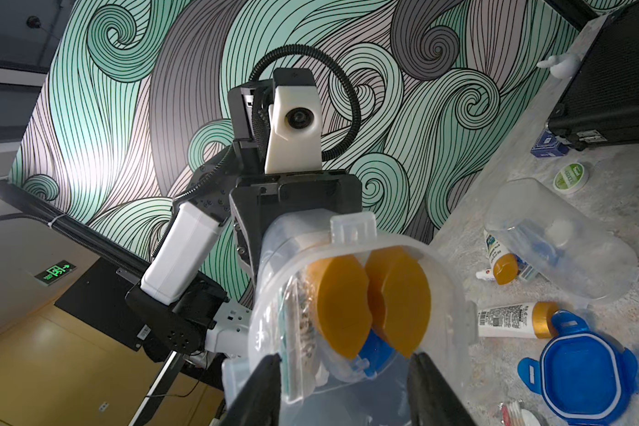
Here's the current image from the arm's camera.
(1) How far is the container @ x=578, y=255 from my fingertips, in centimeters? Reply in plain English.
Solution: That's about 34.3 cm.
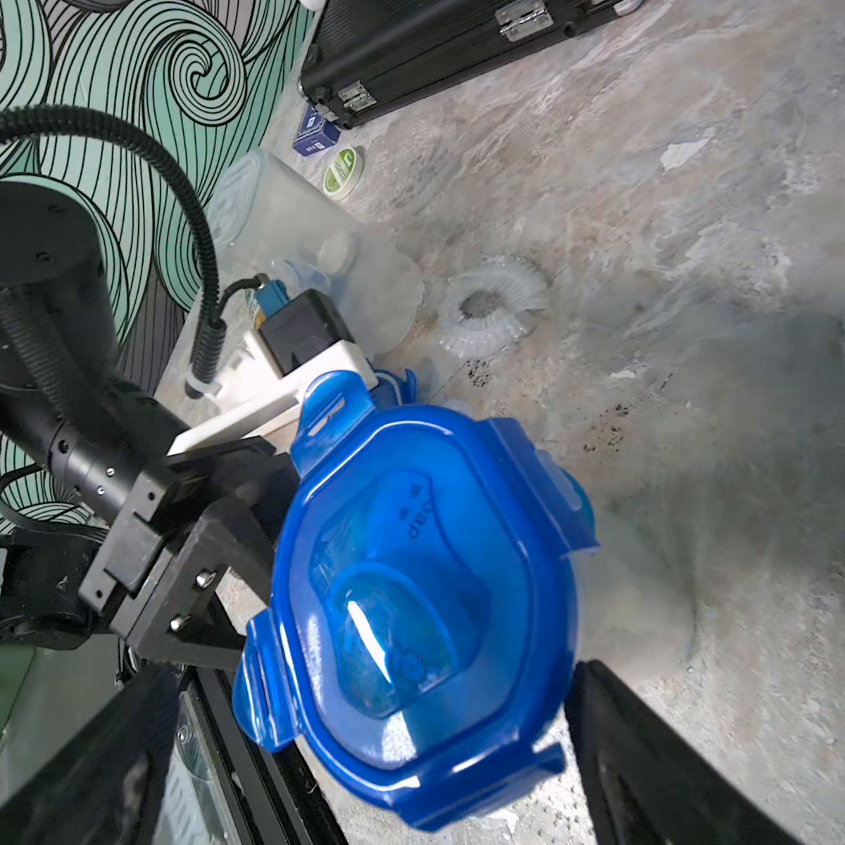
(2) How far is the blue lid @ x=408, y=658 from my fingertips, in centimeters? Reply in plain English.
Solution: That's about 1.2 cm.
